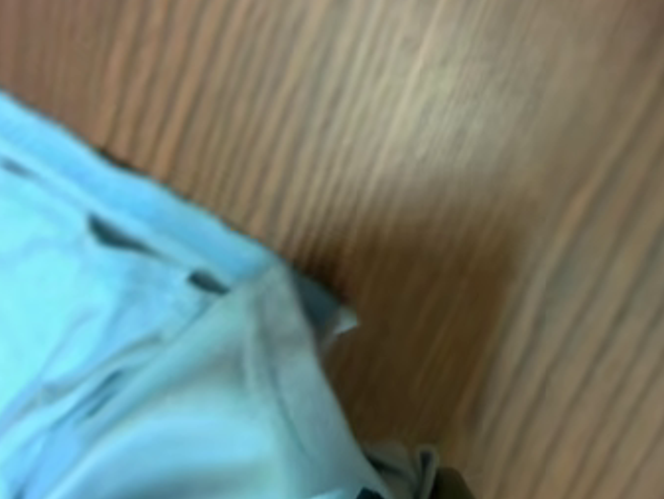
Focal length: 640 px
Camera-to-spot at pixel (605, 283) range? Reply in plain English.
That's 19.6 cm.

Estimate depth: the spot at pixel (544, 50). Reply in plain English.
18.4 cm, roughly.

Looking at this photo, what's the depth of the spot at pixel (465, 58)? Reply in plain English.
19.2 cm or so.

